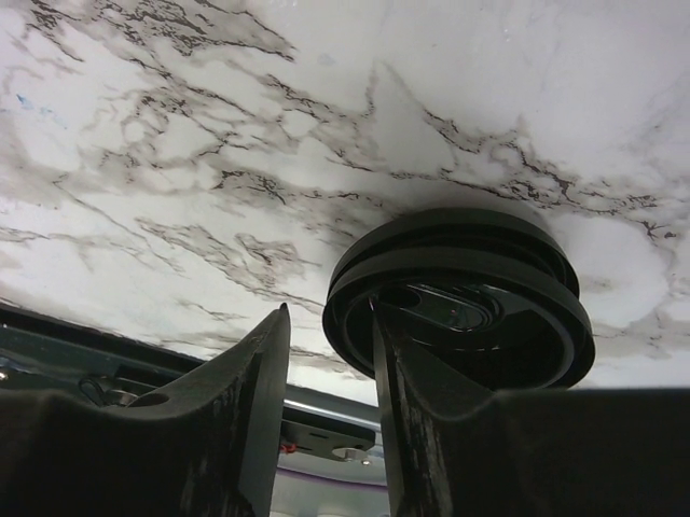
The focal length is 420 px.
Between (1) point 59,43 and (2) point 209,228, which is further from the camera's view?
(2) point 209,228

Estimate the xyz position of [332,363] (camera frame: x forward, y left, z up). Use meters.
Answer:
(0.250, 0.009, -0.061)

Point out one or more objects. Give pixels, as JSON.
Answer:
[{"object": "loose black lid", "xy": [473, 291]}]

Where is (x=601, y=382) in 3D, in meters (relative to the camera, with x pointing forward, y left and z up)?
(0.233, -0.141, -0.068)

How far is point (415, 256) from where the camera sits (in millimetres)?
123

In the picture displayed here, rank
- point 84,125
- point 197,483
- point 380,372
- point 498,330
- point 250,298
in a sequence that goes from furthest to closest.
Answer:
point 250,298 → point 498,330 → point 84,125 → point 380,372 → point 197,483

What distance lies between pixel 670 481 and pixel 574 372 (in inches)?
4.89

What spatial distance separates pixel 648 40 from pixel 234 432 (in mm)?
127

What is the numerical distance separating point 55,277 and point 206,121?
0.14 m

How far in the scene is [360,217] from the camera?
156mm

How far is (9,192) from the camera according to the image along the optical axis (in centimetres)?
16.7

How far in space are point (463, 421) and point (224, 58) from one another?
0.11m

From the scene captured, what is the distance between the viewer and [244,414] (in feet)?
0.27

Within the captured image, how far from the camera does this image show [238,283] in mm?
198

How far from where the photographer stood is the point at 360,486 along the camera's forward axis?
448mm

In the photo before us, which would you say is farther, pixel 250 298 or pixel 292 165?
pixel 250 298

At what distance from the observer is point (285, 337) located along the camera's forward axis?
13.5cm

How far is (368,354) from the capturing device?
0.17 meters
